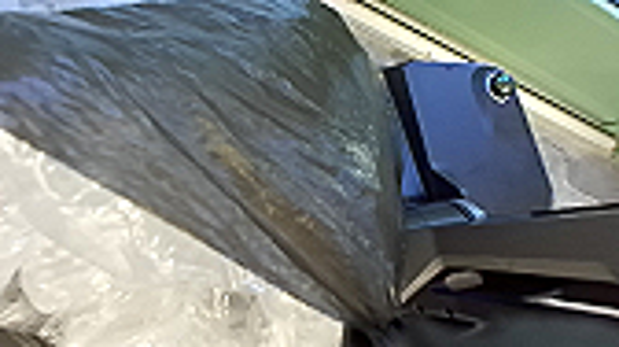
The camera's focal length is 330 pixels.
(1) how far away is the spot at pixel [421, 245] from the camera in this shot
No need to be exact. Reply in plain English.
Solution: Maybe 283 millimetres.
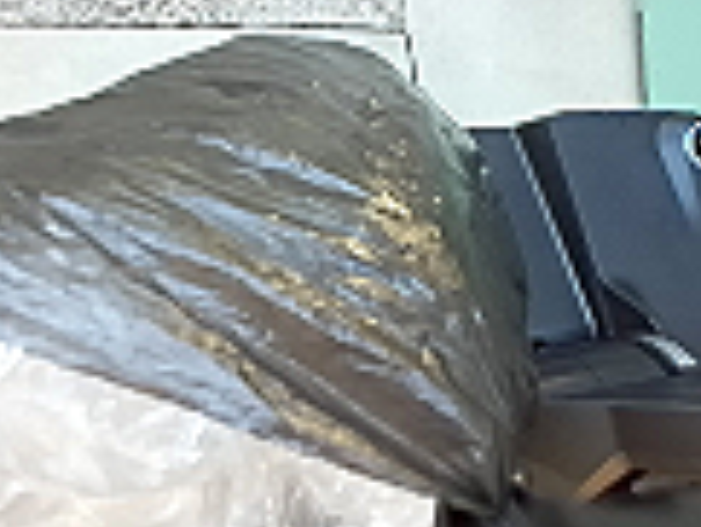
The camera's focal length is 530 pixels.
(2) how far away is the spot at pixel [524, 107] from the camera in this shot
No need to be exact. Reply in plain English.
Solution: Maybe 891 millimetres.
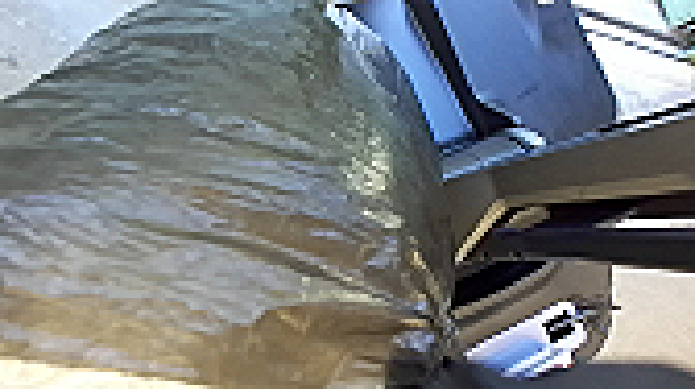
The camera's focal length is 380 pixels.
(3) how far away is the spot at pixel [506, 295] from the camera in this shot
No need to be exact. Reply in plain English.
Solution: Maybe 447 millimetres.
